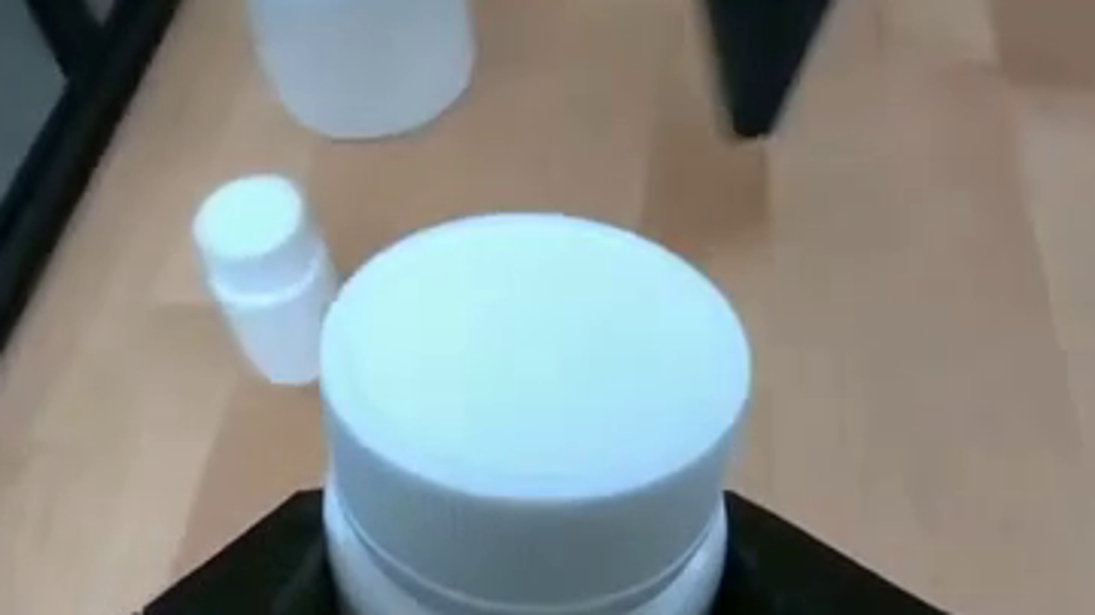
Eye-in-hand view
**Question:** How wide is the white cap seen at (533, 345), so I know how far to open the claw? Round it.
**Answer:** That'd be about 3 centimetres.

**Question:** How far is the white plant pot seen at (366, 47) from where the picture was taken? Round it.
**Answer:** Its depth is about 38 centimetres.

